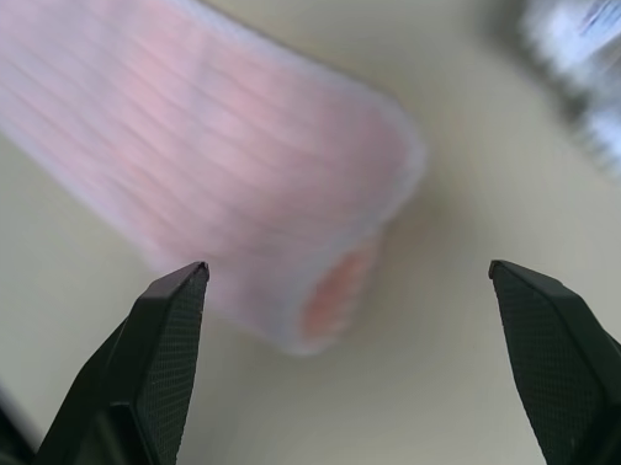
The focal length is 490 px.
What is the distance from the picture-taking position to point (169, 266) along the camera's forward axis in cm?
23.9

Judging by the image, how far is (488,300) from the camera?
0.20 meters

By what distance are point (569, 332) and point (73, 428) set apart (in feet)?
0.29

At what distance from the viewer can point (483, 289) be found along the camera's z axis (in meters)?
0.20

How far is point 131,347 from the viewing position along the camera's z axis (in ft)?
0.29

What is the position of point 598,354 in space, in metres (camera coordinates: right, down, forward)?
(0.051, 0.022, 0.084)

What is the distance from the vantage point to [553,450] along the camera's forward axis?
92 millimetres

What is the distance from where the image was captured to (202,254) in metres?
0.23

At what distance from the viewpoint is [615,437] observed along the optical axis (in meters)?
0.08

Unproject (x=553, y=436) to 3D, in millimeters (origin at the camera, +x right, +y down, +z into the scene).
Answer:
(47, 40, 92)

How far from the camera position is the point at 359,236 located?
0.21m

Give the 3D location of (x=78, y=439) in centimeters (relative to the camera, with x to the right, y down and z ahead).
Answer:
(-3.4, 3.1, 7.0)

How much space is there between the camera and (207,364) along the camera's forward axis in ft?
0.76
